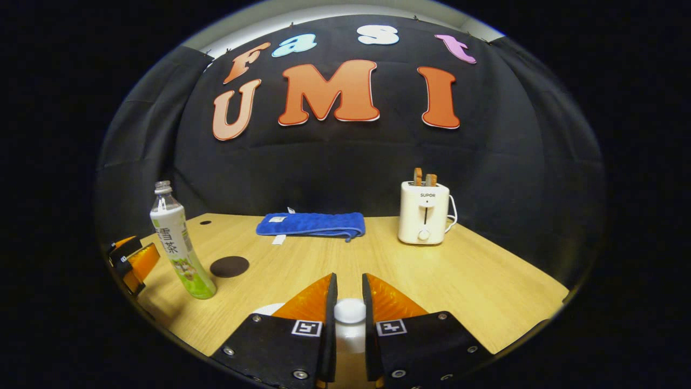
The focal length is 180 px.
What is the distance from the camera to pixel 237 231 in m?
0.54

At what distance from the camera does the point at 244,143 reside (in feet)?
2.06

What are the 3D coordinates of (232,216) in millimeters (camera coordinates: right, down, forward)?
(-554, 98, 718)

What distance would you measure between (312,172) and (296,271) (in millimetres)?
448

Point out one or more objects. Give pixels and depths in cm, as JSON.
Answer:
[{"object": "lid", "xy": [350, 310], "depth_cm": 9.4}]

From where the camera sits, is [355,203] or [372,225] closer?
[372,225]

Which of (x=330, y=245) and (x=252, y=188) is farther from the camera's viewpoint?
(x=252, y=188)

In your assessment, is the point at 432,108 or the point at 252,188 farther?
the point at 252,188

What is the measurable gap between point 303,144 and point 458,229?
689 mm

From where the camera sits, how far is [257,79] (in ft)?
1.71

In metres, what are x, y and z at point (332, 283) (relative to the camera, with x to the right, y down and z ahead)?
(-0.011, 0.078, 0.125)

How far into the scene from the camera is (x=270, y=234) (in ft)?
1.72

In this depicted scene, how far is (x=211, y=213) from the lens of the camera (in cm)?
75.0

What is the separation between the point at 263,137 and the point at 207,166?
38.5 cm

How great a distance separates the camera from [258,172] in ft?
2.20

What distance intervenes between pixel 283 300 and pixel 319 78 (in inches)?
31.46

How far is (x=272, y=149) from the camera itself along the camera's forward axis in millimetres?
638

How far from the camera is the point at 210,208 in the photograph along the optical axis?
742mm
